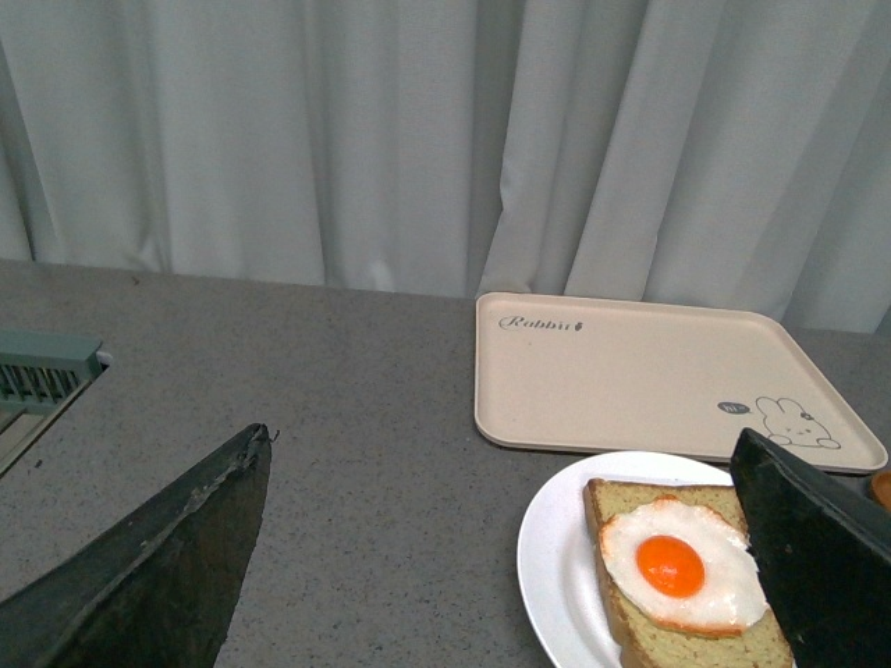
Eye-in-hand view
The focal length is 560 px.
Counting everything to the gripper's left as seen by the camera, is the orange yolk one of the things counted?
no
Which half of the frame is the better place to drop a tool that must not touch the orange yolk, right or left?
left
